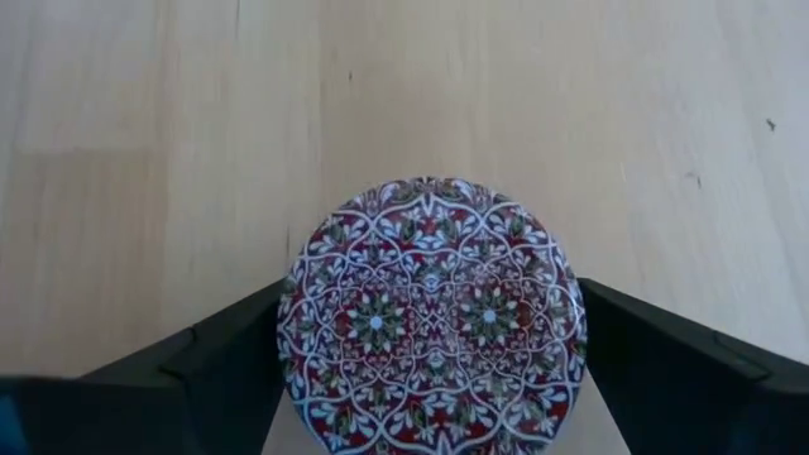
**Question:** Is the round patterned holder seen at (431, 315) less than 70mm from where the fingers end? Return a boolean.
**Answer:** true

